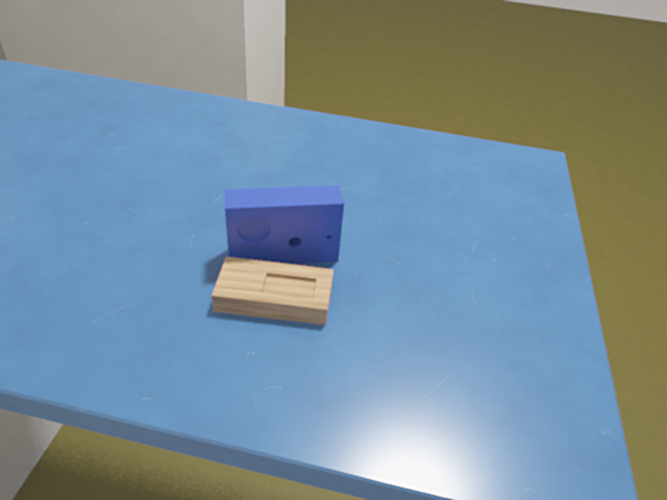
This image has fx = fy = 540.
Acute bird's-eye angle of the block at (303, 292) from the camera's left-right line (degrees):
6°
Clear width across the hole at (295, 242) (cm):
1.3 cm
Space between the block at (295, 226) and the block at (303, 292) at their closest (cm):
0.6 cm
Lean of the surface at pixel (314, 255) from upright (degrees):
0°
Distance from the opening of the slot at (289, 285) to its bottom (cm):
0.4 cm
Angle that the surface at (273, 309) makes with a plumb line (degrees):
0°
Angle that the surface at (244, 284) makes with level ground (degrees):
0°
